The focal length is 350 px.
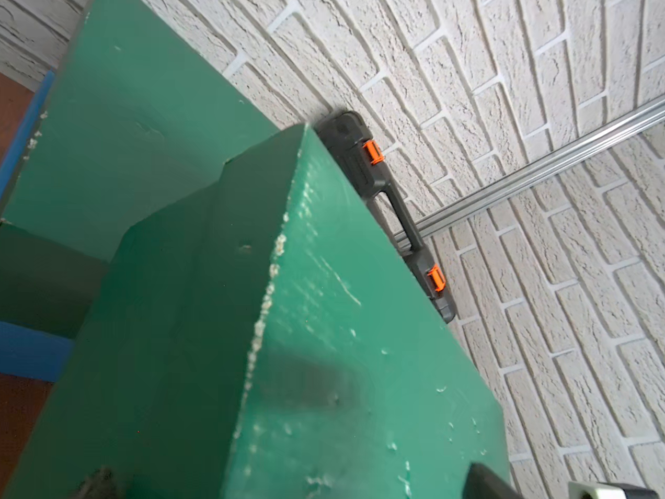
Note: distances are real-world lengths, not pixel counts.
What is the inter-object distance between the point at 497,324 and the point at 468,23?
1.758 ft

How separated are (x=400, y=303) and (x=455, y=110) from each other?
586 mm

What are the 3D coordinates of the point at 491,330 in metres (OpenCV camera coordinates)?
(0.336, 0.166, 0.789)

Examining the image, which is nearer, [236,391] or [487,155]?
[236,391]

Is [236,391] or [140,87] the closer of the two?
[236,391]

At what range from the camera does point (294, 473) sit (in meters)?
0.083

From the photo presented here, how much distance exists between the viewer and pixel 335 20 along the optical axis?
494mm

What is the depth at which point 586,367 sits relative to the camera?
0.679 m

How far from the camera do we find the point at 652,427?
0.605 m

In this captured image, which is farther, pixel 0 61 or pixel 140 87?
pixel 0 61

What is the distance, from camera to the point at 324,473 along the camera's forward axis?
92 mm

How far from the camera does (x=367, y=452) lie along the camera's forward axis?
0.364ft

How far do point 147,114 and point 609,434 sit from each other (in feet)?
2.661

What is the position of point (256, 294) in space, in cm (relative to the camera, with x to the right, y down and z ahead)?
(-2.1, 1.2, 9.3)

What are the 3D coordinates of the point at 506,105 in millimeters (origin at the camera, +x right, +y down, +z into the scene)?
(303, -235, 678)

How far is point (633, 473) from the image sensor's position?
0.598m

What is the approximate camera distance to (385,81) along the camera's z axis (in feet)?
1.924

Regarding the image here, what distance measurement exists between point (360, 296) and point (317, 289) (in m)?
0.028

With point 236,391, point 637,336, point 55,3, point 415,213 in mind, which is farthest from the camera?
point 415,213

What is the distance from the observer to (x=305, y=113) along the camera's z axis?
0.603 metres

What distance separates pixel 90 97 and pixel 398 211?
1.514 feet

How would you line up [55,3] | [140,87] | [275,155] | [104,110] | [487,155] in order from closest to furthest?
[275,155] → [104,110] → [140,87] → [55,3] → [487,155]

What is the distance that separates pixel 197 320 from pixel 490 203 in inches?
34.35
